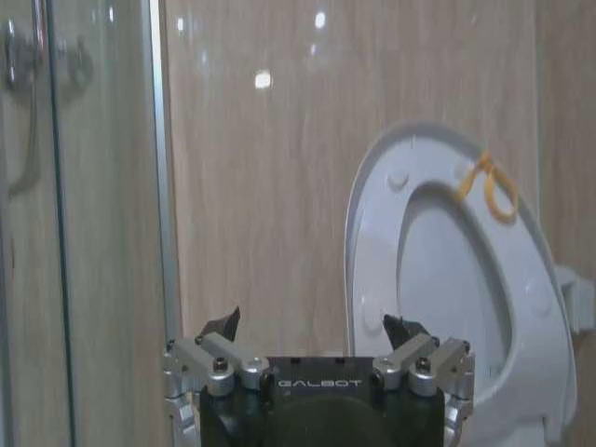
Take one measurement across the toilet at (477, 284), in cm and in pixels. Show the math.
Actual size ≈ 37.3 cm
Endpoints: (345, 289), (556, 282)
Apparent size = √((556 - 345)² + (289 - 282)²) = 211 px
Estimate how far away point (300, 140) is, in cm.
84.2
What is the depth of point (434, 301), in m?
0.590
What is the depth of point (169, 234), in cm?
76.4
